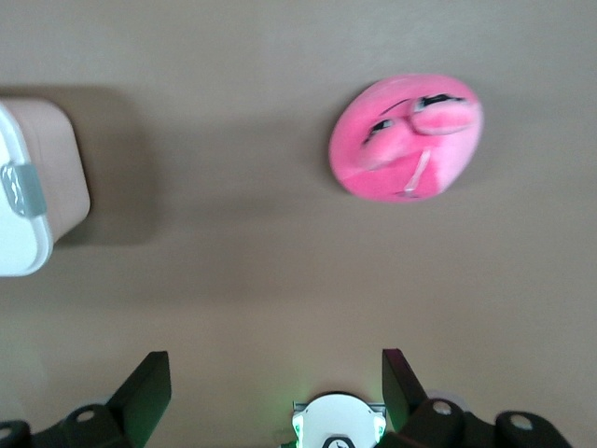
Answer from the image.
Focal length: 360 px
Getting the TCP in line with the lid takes 33.5 cm left and 1.3 cm up.
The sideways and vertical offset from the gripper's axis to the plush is 11.3 cm right and 12.0 cm up.
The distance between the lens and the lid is 45.3 cm.
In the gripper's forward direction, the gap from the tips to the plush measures 19.6 cm.
